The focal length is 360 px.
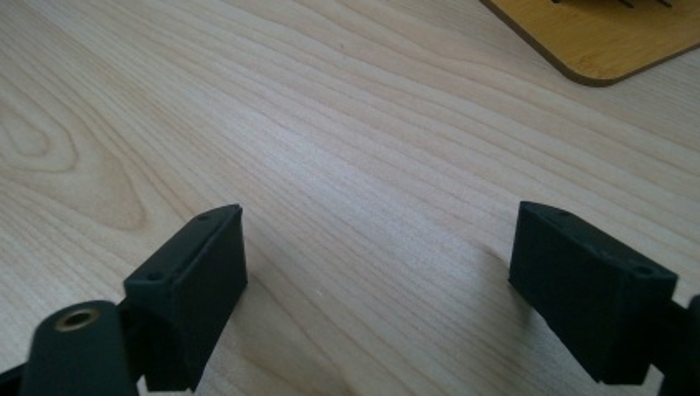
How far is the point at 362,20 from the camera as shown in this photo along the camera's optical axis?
0.523 feet

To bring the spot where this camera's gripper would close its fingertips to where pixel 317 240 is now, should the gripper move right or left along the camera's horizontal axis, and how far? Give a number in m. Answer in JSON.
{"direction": "left", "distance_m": 0.018}

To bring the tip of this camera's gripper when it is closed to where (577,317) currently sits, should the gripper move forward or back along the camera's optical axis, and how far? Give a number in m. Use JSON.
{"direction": "back", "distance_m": 0.044}

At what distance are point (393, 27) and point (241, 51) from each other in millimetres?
66

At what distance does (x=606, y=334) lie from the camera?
61 millimetres

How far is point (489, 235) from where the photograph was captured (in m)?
0.11

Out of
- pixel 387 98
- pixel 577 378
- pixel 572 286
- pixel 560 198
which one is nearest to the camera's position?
pixel 572 286

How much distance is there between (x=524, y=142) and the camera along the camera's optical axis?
126 millimetres

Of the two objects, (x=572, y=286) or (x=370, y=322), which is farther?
(x=370, y=322)

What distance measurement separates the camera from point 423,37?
15.4cm

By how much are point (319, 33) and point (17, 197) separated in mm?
124

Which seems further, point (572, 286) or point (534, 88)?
point (534, 88)

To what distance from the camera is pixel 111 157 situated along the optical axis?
123 millimetres

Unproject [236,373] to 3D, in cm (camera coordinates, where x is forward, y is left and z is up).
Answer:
(9.0, 2.8, -4.4)

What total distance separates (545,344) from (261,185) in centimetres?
9.4

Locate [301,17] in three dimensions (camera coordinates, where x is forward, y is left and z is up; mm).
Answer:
(161, 22, 81)

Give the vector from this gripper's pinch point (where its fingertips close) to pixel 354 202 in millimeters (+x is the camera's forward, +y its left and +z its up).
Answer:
(2, 7, 5)

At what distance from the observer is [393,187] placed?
11.7 centimetres

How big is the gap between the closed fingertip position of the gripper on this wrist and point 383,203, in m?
0.005

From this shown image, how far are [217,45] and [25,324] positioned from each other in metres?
0.12

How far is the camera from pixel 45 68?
0.14 meters

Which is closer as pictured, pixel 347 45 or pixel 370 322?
pixel 370 322

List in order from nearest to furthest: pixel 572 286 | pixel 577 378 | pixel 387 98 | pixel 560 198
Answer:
pixel 572 286 < pixel 577 378 < pixel 560 198 < pixel 387 98

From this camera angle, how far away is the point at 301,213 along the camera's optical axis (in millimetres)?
112

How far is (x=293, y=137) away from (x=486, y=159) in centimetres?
6.7

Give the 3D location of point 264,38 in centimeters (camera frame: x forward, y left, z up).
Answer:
(15.3, 3.6, 6.8)

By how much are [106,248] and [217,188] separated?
0.118 feet
